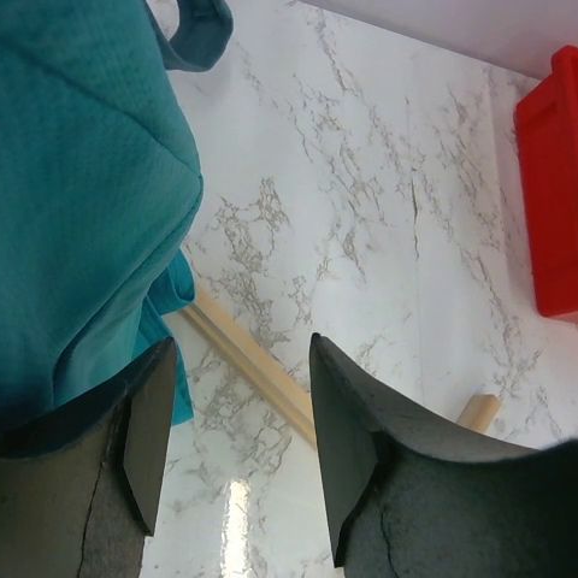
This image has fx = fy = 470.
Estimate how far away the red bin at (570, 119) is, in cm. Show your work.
Physical size ≈ 28.3 cm
Edge pixels: (570, 46), (570, 320)
Size in the image = 320 - 46 = 274 px
Depth = focal length · physical size / size in the image = 470 · 28.3 / 274 = 48.5 cm
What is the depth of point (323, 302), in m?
0.41
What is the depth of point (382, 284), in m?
0.43
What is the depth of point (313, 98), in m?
0.47
